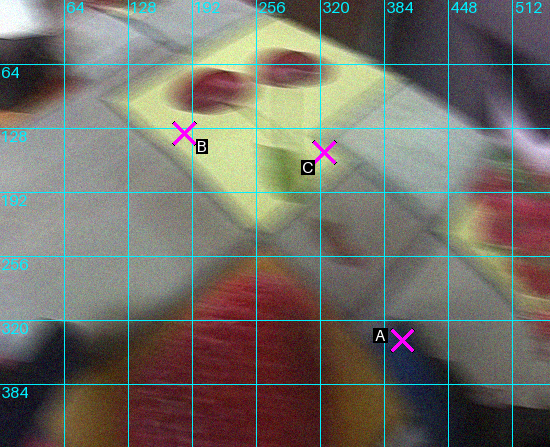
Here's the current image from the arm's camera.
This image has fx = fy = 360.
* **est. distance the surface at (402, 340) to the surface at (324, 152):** 8.7 cm
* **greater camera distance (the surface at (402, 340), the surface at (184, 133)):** the surface at (184, 133)
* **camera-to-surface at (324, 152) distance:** 15.3 cm
